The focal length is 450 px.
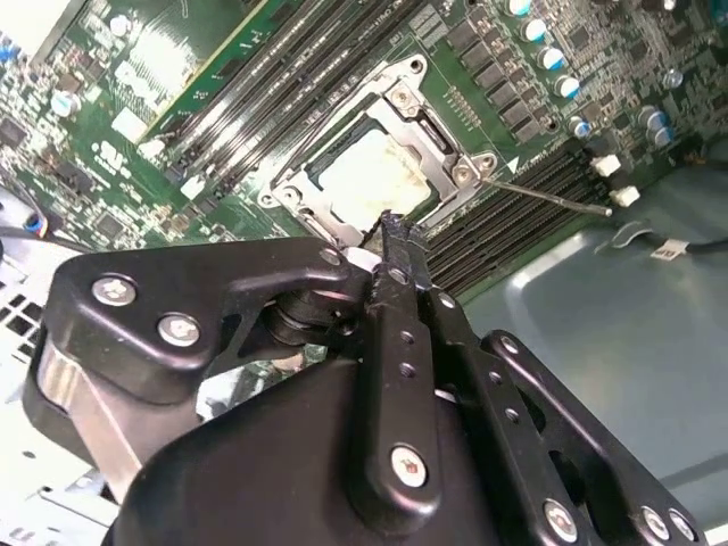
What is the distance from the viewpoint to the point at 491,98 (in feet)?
0.64

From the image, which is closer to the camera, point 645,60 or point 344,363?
point 344,363

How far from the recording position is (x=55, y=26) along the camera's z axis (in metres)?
0.18

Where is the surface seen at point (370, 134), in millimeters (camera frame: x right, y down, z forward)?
(4, -61, 201)

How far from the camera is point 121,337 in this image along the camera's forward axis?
0.06m

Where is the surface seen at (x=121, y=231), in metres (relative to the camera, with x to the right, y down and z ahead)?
(-0.127, -0.021, 0.236)

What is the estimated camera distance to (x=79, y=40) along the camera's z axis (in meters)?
0.19

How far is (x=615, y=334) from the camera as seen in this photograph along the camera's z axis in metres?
0.19

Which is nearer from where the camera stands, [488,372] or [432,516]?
[432,516]

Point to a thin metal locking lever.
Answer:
[552,196]

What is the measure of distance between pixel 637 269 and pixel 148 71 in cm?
23.3

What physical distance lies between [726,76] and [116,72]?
10.44 inches

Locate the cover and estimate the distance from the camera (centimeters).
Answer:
[438, 137], 20.5 centimeters

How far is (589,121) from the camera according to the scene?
0.20m

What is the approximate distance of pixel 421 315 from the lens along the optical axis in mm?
122

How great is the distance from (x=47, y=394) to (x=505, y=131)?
197 mm

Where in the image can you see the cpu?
[371,170]

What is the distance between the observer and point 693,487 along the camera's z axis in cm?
13.2

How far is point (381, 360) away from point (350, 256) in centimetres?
5.4

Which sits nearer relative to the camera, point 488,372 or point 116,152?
point 488,372
